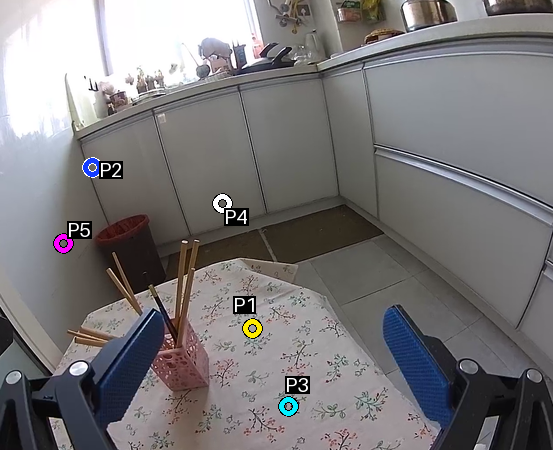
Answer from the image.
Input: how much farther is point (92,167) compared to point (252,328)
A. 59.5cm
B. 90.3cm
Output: A
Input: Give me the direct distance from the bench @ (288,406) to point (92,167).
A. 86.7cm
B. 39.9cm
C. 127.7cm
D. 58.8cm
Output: C
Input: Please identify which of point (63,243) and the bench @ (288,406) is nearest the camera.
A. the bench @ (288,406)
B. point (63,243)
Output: A
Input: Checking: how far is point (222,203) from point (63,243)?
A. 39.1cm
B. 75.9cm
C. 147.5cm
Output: B
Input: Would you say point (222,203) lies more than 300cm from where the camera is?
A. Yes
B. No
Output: B
